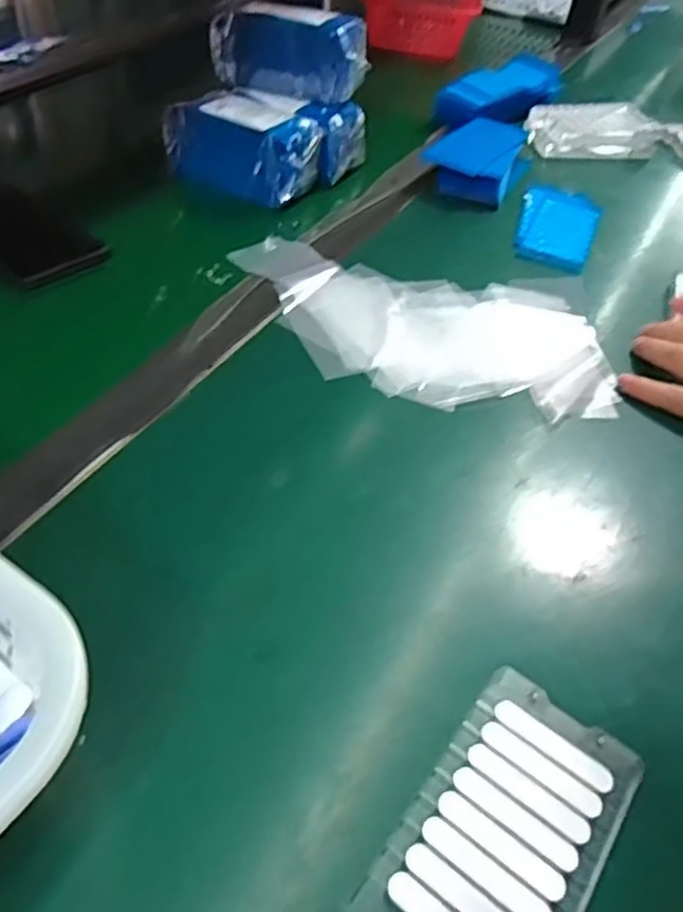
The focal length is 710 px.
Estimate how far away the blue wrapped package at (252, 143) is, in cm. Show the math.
Opposite edges: (164, 151), (320, 151)
Physical size ≈ 14.0 cm
Size in pixels = 320 − 164 = 156 px
Depth = focal length × physical size ÷ size in pixels = 710 × 14.0 ÷ 156 = 63.7 cm
